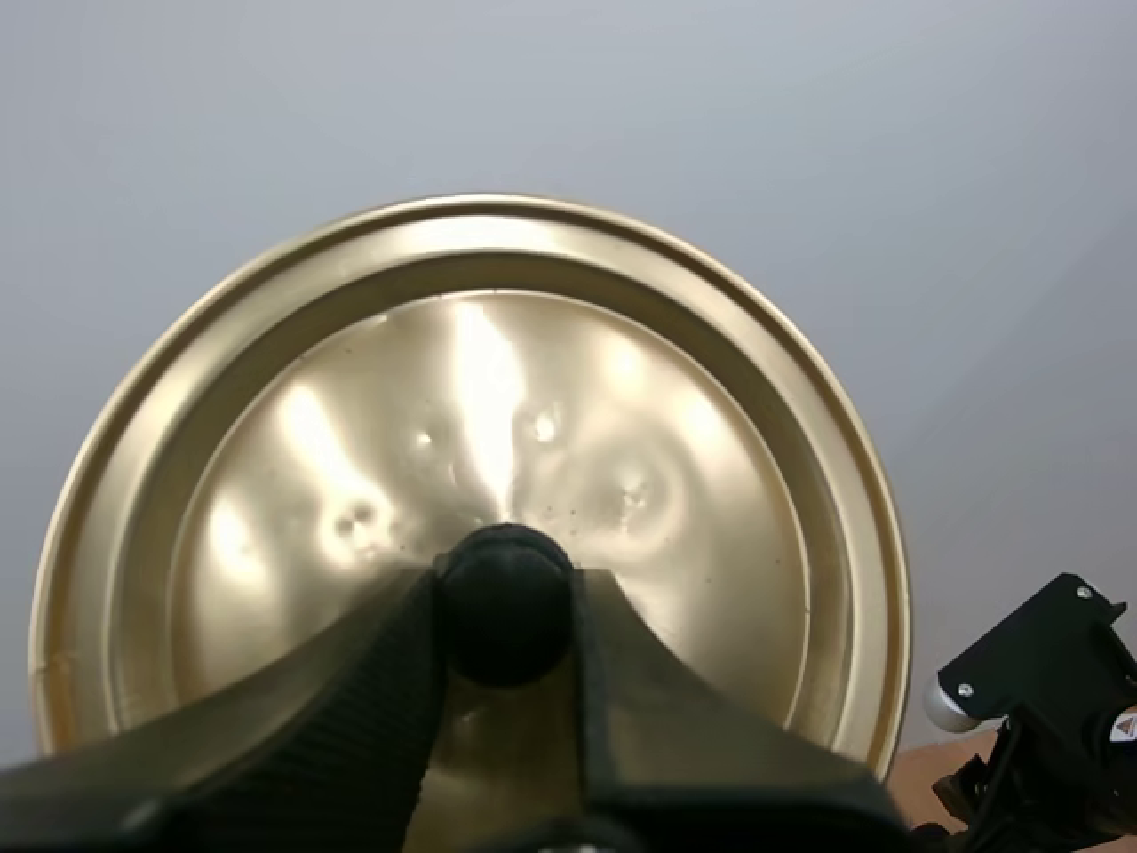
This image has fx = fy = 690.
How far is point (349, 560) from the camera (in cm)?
14.0
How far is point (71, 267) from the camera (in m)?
0.39
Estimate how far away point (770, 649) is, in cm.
14.9
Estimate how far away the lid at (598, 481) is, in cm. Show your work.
True size ≈ 16.4 cm
Endpoints: (74, 468), (887, 489)
Size in the image = sqrt((887 - 74)^2 + (489 - 468)^2) = 813 px
Distance = focal length * true size / size in the image = 690 * 16.4 / 813 = 13.9 cm
